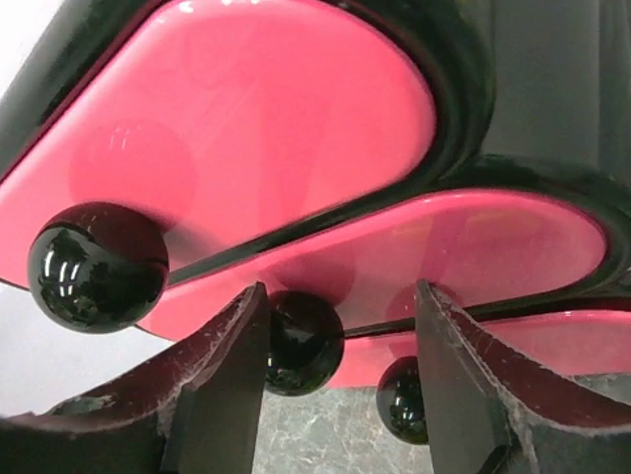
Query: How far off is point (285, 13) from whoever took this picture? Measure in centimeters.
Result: ~7.5 centimeters
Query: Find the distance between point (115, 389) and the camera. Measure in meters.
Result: ~0.084 meters
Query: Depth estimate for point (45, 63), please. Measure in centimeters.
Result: ~9.9 centimeters
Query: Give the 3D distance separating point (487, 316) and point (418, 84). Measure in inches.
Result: ~3.3 inches
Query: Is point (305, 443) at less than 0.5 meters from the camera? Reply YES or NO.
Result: YES
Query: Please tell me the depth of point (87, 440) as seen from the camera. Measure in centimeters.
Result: ~4.8 centimeters
